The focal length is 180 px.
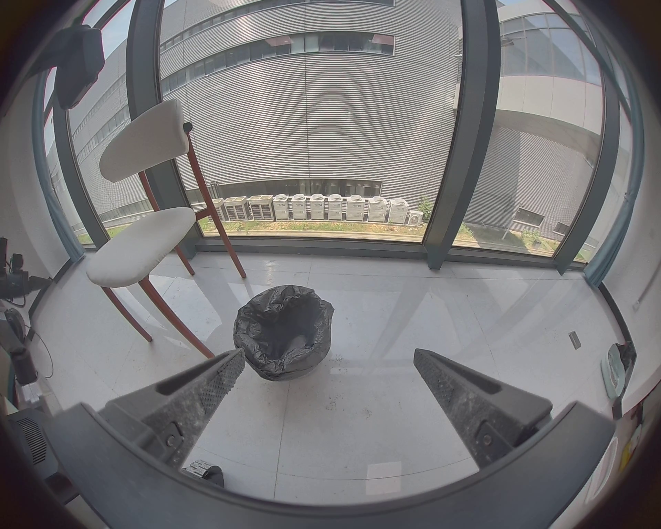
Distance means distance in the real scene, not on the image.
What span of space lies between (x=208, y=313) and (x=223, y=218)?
1.835 feet

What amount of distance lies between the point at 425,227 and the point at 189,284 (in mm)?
1304

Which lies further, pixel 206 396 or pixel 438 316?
pixel 438 316

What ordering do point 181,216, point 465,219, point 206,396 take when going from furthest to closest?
point 465,219 → point 181,216 → point 206,396

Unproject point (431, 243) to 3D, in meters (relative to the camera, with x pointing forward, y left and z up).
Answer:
(0.863, -0.537, 0.116)

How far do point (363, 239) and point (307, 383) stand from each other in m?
0.74

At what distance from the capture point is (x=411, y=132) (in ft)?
1.99

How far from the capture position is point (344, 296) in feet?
2.50

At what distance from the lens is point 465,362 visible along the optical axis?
20.30 inches

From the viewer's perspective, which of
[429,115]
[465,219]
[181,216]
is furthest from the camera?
[465,219]

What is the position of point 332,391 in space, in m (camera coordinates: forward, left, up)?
(0.488, -0.009, -0.391)

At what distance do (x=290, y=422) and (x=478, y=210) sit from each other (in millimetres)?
1261

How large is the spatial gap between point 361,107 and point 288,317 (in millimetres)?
817

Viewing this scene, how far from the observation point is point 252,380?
0.50m

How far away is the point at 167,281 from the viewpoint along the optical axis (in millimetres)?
805

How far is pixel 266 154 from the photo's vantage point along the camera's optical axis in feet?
2.33

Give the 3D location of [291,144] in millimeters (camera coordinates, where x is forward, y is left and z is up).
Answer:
(682, 164, 525)

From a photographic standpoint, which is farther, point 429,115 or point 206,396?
point 429,115

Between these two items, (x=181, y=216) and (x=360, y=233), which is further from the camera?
(x=360, y=233)

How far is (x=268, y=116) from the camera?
0.59m

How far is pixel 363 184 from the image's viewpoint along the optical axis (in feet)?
2.58

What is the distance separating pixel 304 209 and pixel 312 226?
10.3 cm

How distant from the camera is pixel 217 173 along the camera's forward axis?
2.503 feet
